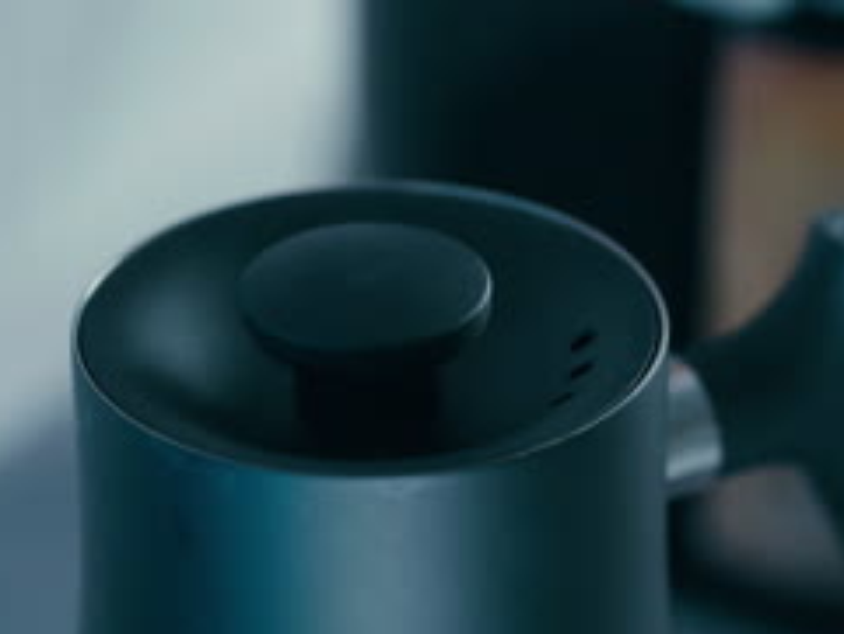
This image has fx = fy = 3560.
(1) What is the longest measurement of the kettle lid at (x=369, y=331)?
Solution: 9.0 centimeters
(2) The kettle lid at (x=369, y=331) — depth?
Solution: 52.9 centimeters
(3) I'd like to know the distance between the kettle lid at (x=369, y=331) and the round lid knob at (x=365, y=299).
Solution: 0.8 centimeters
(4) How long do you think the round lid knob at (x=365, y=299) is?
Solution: 3.7 centimeters
